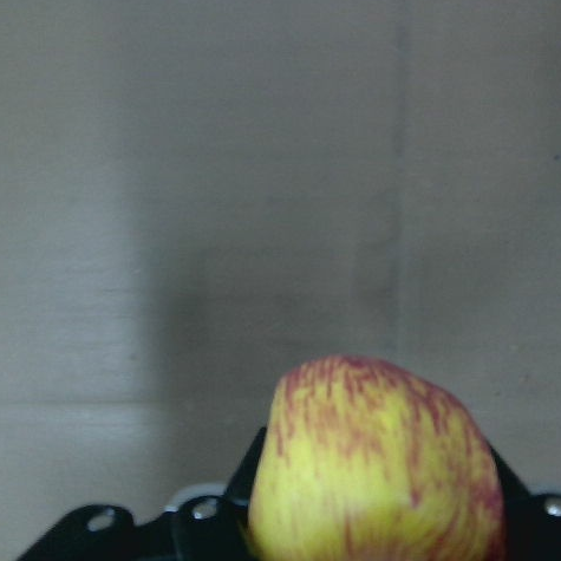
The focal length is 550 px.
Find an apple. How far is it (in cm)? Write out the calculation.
Pixel: (377, 471)
Edges: (260, 458), (491, 458)
Apparent size = 491 − 260 = 231 px
Real size ≈ 5.1 cm
Depth = focal length × real size / apparent size = 550 × 5.1 / 231 = 12.1 cm
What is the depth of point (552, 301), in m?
0.20
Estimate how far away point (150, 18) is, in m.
0.18
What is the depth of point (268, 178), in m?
0.19
